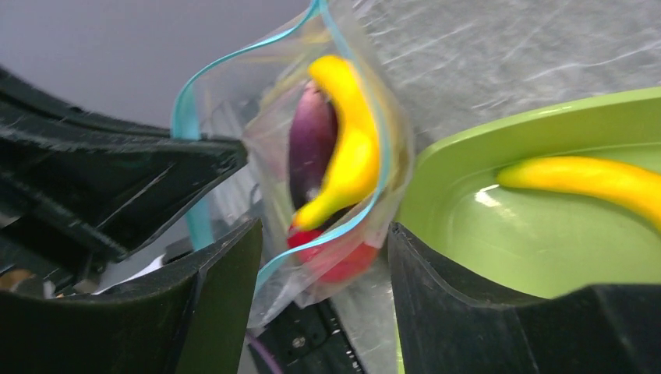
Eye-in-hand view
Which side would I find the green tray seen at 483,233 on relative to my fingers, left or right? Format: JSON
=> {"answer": "right"}
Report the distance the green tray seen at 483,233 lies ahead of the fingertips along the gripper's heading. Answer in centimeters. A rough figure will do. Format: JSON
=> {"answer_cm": 9}
